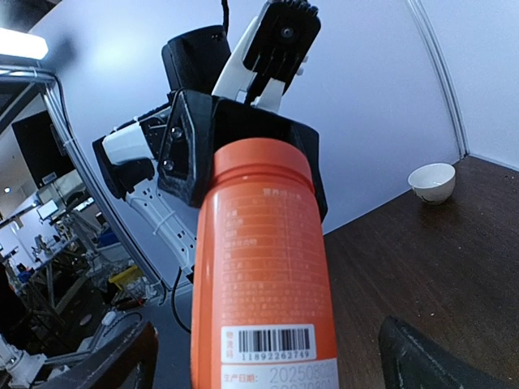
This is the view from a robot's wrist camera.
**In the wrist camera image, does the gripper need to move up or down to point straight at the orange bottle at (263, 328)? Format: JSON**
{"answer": "up"}

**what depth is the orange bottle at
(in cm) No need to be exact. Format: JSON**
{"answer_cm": 7}

